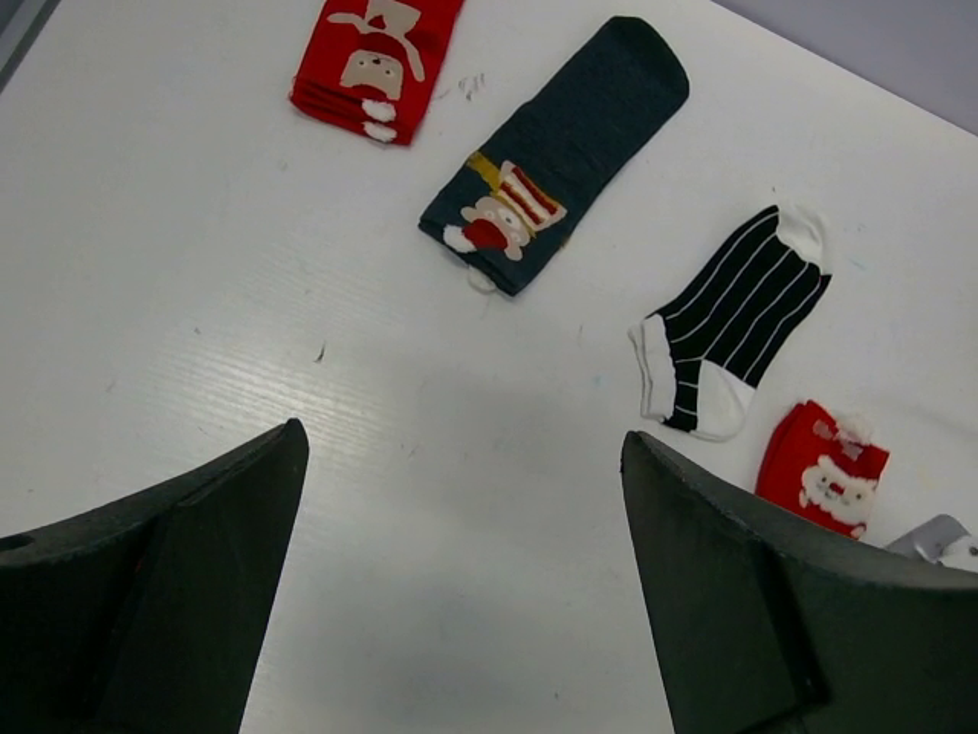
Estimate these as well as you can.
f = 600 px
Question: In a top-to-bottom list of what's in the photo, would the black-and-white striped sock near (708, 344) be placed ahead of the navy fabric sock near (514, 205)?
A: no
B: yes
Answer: A

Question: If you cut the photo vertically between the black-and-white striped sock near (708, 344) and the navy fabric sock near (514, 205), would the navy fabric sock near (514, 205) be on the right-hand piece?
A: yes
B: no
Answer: B

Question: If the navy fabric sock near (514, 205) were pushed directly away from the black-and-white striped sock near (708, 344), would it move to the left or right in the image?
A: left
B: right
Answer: A

